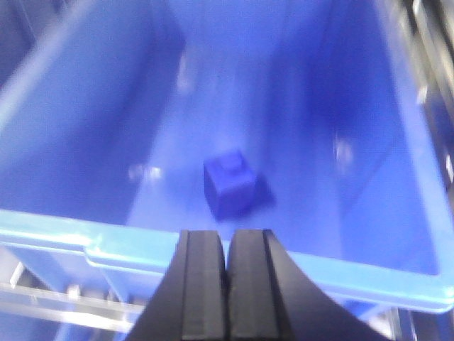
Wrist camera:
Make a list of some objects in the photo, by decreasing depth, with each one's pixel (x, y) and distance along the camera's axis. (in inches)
1. blue plastic bin: [108, 126], 18.4 in
2. blue cube: [230, 182], 14.1 in

